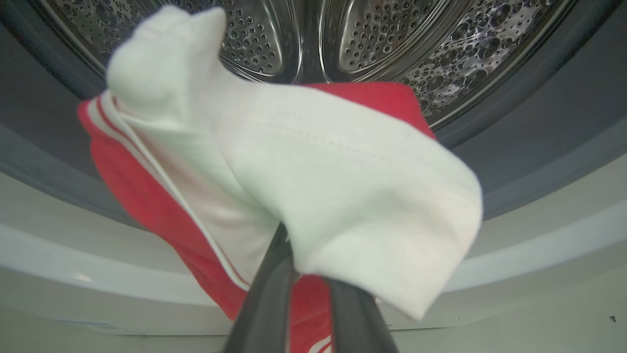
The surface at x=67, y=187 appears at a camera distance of 11.2 cm.
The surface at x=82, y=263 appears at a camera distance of 15.8 cm.
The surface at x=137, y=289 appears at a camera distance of 17.1 cm.
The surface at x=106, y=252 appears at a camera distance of 15.9 cm.
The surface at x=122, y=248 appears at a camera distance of 16.1 cm.
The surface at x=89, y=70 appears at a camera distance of 13.6 cm.
